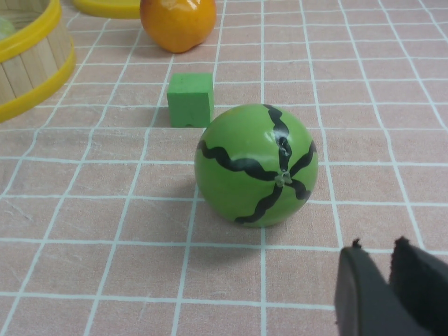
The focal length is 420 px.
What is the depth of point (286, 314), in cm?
23.3
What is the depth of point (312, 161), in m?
0.24
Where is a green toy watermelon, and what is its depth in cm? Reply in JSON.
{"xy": [256, 157], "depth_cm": 22.8}
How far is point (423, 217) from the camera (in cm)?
27.6
